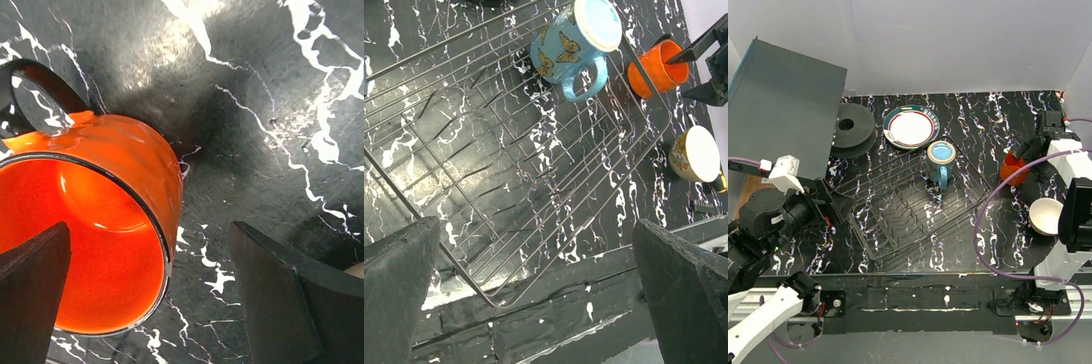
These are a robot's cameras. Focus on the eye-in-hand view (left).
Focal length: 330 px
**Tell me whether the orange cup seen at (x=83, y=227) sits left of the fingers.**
Yes.

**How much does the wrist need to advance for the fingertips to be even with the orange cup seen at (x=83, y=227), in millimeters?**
27

